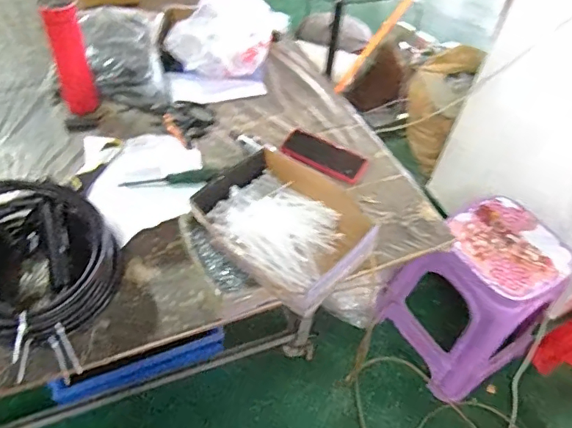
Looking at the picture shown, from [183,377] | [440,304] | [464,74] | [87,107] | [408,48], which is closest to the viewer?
[87,107]

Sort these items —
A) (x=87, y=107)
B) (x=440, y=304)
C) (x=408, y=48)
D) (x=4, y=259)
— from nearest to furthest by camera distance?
(x=4, y=259) → (x=87, y=107) → (x=440, y=304) → (x=408, y=48)

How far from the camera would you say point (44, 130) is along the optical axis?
0.966 metres

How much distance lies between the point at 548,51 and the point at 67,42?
1.132 m

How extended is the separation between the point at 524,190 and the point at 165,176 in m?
1.073

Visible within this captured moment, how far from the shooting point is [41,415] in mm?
1212

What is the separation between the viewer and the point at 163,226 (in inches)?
31.90

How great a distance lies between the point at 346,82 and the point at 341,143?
4.261 feet

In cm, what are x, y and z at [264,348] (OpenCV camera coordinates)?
(-6.4, 40.2, 145.4)

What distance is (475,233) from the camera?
131.1 centimetres

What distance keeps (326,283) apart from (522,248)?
84.3cm

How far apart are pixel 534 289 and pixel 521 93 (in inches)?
21.36

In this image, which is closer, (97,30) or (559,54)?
(97,30)

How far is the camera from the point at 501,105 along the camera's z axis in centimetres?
144.6

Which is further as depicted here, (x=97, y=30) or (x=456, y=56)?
(x=456, y=56)

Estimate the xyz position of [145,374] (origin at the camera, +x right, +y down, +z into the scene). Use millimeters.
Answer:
(-394, 450, 1354)

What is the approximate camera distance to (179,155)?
3.072ft

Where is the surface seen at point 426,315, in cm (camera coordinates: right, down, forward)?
(45.9, 33.4, 162.3)

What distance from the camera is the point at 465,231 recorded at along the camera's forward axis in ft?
4.336

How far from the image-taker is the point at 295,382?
4.879ft

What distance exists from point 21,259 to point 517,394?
4.658 feet

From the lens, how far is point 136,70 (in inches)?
41.31

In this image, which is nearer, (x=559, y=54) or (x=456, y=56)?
(x=559, y=54)
